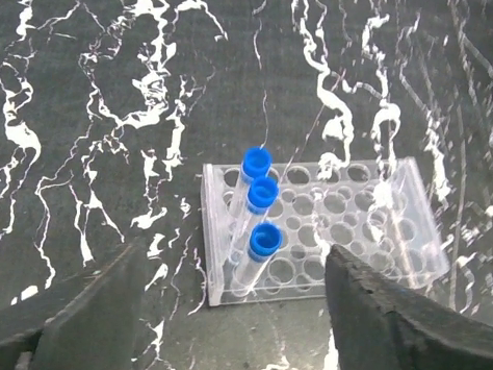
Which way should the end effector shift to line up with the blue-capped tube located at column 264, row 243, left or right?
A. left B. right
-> B.
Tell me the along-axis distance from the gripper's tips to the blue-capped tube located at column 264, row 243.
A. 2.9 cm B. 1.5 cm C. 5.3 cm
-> A.
